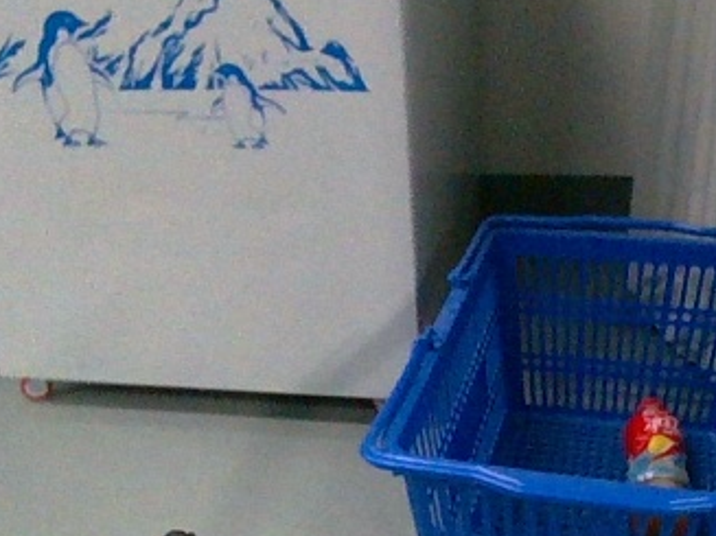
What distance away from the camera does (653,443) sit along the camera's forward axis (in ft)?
2.640

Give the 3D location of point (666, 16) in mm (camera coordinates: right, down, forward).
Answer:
(396, -324, 1118)

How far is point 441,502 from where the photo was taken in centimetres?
60.9

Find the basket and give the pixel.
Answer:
[609,495]

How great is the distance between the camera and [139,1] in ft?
2.589

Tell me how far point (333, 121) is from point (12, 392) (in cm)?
57.2

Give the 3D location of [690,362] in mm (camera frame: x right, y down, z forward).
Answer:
(349, 97, 877)

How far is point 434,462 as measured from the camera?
58.4 centimetres

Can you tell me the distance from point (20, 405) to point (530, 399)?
1.965 feet

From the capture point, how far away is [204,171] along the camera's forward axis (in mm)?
843

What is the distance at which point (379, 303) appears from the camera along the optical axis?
86.9 centimetres

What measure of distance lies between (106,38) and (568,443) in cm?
58.2

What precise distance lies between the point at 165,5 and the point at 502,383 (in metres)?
0.472

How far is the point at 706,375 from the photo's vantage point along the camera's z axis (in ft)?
2.879

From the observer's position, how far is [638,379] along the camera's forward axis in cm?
90.0
